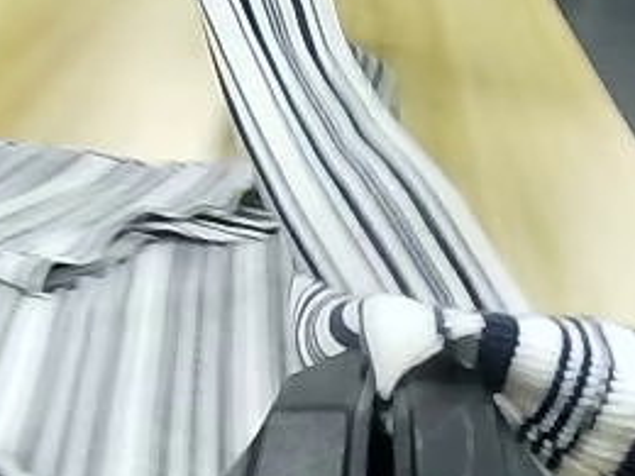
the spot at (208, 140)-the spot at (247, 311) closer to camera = The spot at (247, 311).
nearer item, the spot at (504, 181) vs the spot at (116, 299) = The spot at (116, 299).
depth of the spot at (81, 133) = 37.7 cm.
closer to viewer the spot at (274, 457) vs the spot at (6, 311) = The spot at (274, 457).
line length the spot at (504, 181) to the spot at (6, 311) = 23.5 cm.
